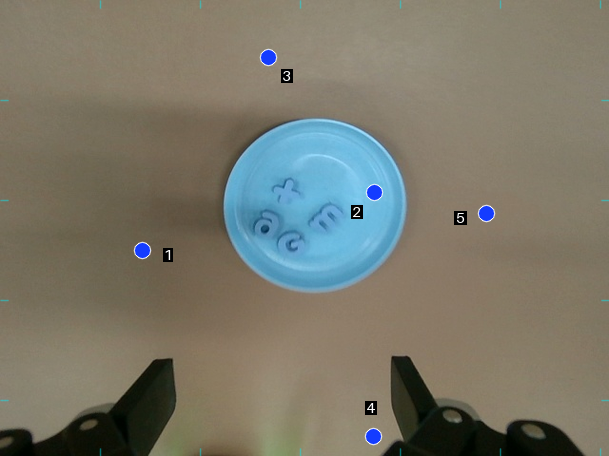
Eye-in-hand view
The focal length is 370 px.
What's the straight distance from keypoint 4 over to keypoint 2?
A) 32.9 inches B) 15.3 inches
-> B
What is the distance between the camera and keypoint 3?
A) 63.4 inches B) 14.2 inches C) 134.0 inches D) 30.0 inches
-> B
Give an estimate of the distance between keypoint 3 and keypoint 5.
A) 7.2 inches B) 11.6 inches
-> B
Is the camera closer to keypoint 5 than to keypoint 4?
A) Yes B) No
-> A
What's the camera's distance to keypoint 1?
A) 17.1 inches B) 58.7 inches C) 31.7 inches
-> A
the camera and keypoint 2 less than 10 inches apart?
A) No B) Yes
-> A
